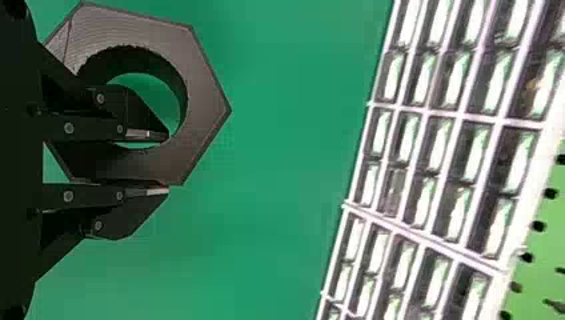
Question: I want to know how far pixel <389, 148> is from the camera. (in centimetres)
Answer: 42

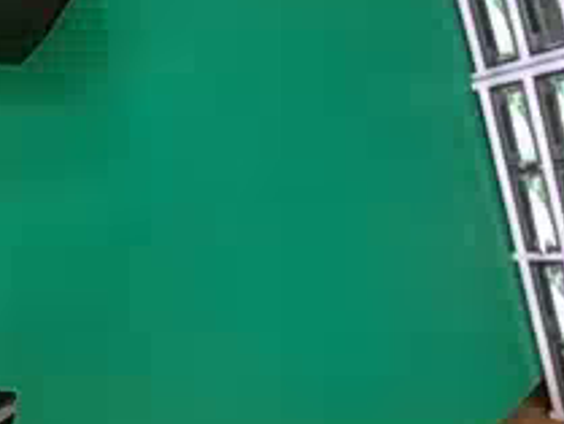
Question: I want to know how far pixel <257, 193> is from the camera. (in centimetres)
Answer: 36

